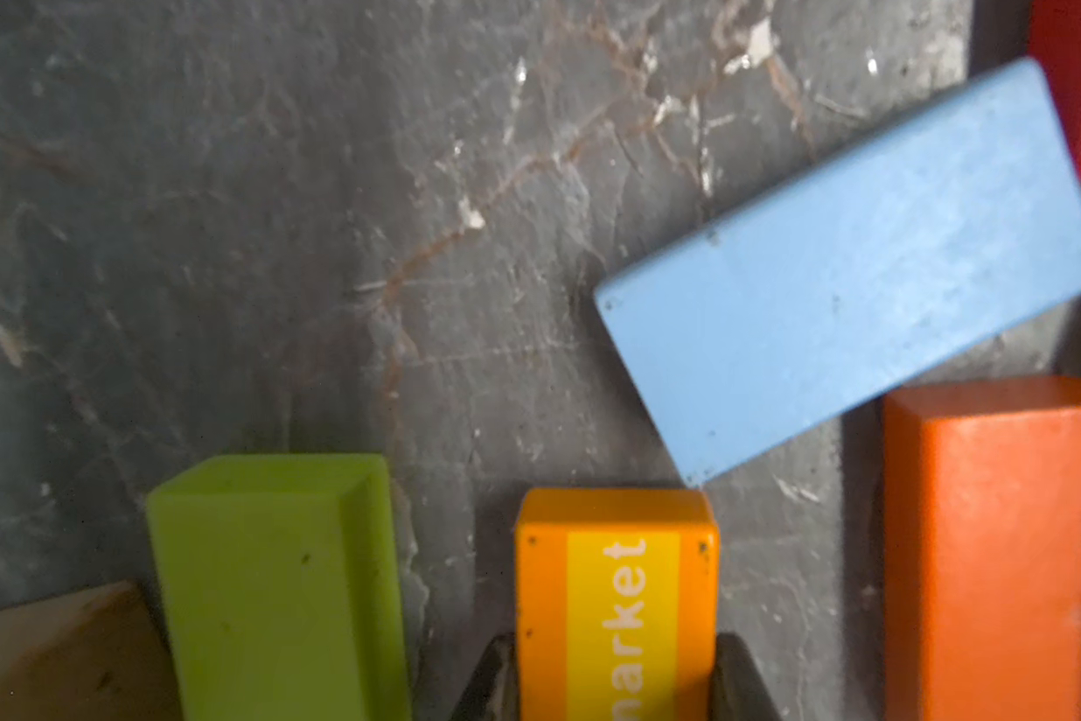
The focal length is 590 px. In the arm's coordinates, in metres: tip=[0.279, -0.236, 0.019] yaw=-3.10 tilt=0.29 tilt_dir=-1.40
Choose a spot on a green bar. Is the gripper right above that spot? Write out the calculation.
Green bar: at (268, 528)
Where the gripper would land: (616, 674)
Error right in the image ≈ -0.050 m
Error up in the image ≈ 0.026 m
Image right, in the arm's axes = (cos(yaw), sin(yaw)) = (cos(-3.10), sin(-3.10)) = (-0.999, -0.042)
Image up, in the arm's axes = (-sin(yaw), cos(yaw)) = (0.042, -0.999)
Move = error right × image right + error up × image up = -0.050 × (-0.999, -0.042) + 0.026 × (0.042, -0.999) = (0.051, -0.024) m
Target = tip + move = (0.279, -0.236) + (0.051, -0.024) = (0.330, -0.260) m
Length of the move = √(0.051² + (-0.024)²) = 0.056 m
Lined up (within 0.02 m)? 0.056 ≥ 0.02, so no
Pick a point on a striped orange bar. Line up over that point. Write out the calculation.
Striped orange bar: at (617, 575)
Where the gripper would land: (616, 674)
Error right in the image ≈ 0.001 m
Error up in the image ≈ 0.022 m
Image right, in the arm's axes = (cos(yaw), sin(yaw)) = (cos(-3.10), sin(-3.10)) = (-0.999, -0.042)
Image up, in the arm's axes = (-sin(yaw), cos(yaw)) = (0.042, -0.999)
Move = error right × image right + error up × image up = 0.001 × (-0.999, -0.042) + 0.022 × (0.042, -0.999) = (0.000, -0.022) m
Target = tip + move = (0.279, -0.236) + (0.000, -0.022) = (0.279, -0.258) m
Length of the move = √(0.000² + (-0.022)²) = 0.022 m
Already lined up (within 0.02 m)? 0.022 ≥ 0.02, so no
